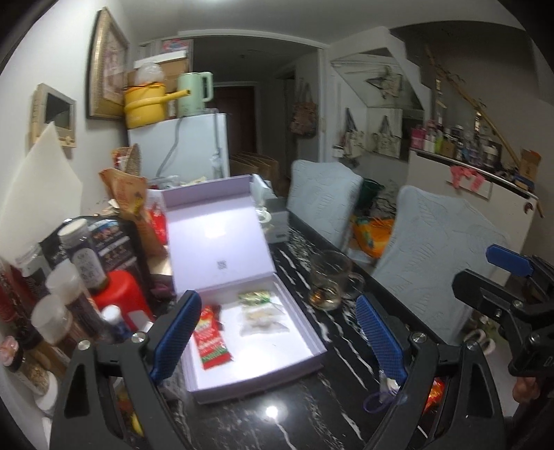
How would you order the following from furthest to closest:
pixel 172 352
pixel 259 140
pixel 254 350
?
1. pixel 259 140
2. pixel 254 350
3. pixel 172 352

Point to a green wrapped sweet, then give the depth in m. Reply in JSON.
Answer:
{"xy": [255, 298], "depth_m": 0.436}

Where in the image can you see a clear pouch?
(262,320)

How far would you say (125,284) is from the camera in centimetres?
28.5

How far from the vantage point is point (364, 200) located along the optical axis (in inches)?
82.48

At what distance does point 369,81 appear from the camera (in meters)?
1.871

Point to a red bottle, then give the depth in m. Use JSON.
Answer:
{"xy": [117, 294], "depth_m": 0.262}

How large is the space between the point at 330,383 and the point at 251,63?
3.127 metres

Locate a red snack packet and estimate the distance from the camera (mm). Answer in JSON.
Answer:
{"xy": [211, 341], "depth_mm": 338}

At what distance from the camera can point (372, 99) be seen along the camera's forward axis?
198.9 centimetres

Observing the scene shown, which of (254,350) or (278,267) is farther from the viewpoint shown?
(278,267)

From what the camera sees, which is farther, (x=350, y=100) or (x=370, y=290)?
(x=350, y=100)

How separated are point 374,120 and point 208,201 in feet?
7.799

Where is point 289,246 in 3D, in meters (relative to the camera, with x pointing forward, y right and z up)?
(0.675, 0.038, -0.068)

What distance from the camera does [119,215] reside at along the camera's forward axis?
395mm

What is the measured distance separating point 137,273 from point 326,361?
42.4 centimetres

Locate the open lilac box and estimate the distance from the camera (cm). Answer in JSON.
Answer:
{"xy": [305, 332], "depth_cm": 35.3}

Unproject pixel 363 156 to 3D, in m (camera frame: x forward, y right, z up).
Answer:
(2.229, 0.987, 0.799)

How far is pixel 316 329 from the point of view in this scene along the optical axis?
15.16 inches

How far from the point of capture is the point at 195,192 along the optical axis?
1.599ft

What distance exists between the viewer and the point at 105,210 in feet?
1.972

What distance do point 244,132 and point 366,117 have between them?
241.5 centimetres
